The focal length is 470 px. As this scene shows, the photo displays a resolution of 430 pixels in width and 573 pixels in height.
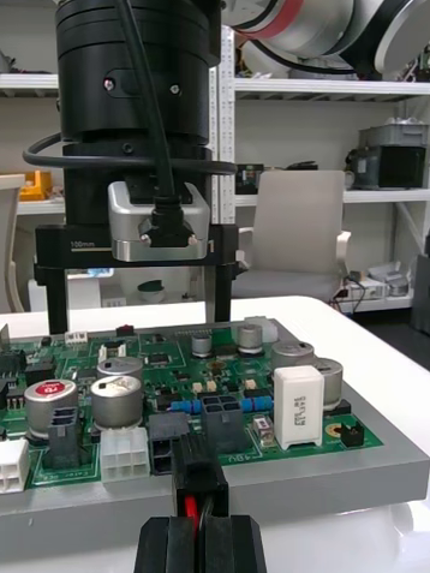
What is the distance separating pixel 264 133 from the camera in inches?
120.26

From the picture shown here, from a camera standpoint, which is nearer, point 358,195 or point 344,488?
point 344,488

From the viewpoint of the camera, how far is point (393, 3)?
36.3 centimetres

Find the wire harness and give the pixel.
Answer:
(196, 514)

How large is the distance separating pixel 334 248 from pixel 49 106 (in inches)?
68.80

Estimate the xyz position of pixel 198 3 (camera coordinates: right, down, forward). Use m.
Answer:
(-0.009, -0.158, 0.272)

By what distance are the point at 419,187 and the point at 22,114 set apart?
2.43 metres

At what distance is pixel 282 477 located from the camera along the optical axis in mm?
141

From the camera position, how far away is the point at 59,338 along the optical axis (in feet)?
0.89

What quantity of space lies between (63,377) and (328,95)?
9.724ft

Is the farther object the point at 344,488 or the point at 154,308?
the point at 154,308

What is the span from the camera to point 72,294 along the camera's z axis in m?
2.58

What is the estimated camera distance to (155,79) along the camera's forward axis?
0.802 ft

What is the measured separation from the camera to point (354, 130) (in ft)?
10.43

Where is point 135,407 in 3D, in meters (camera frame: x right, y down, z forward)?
(-0.029, 0.044, 0.168)

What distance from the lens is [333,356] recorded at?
2.135 feet

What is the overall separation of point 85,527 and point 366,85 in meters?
3.00

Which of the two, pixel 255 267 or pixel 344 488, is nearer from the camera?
pixel 344 488
